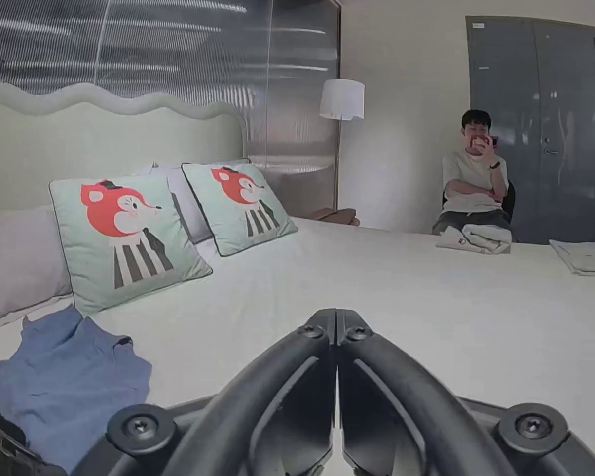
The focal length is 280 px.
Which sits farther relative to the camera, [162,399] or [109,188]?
[109,188]

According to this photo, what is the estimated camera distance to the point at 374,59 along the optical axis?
7.956ft

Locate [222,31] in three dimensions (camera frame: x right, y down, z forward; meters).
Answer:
(-0.514, -1.213, 1.359)

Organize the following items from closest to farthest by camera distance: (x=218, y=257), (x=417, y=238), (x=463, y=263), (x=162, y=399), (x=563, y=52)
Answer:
(x=162, y=399) < (x=463, y=263) < (x=218, y=257) < (x=417, y=238) < (x=563, y=52)

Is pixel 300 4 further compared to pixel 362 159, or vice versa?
pixel 362 159

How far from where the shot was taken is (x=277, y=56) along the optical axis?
182.1 centimetres

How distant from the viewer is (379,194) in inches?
109.94

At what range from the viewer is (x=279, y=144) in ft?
6.667

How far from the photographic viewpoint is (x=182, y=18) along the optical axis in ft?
3.654

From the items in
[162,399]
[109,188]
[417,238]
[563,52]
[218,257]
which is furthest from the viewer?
[563,52]

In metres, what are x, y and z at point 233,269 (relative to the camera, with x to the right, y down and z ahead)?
(-0.203, 0.103, 0.882)

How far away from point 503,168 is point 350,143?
1.760 metres

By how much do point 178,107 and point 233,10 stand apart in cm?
81.6

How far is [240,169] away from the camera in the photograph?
1.212 metres

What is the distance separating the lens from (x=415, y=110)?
2360 millimetres

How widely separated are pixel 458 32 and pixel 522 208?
1.863 m

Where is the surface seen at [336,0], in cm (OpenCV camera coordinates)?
(33.1, -259.9, 231.9)

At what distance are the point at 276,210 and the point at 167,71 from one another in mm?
897

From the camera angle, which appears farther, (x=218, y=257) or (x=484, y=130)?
(x=484, y=130)

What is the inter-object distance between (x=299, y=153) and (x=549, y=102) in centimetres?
241.6

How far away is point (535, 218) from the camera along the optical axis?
2001 mm

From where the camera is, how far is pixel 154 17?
98.5cm

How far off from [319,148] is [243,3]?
4.759ft
